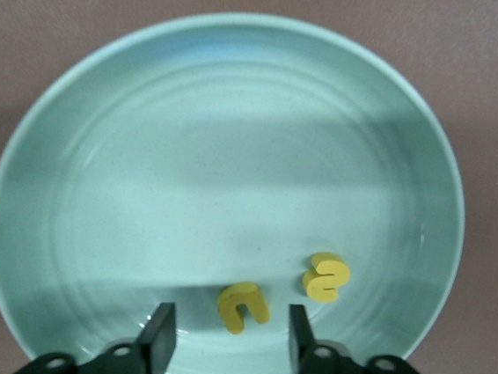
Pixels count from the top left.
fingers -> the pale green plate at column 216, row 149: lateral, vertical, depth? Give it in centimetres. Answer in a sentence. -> Shift 0.7 centimeters to the left, 8.2 centimeters up and 0.6 centimeters back.
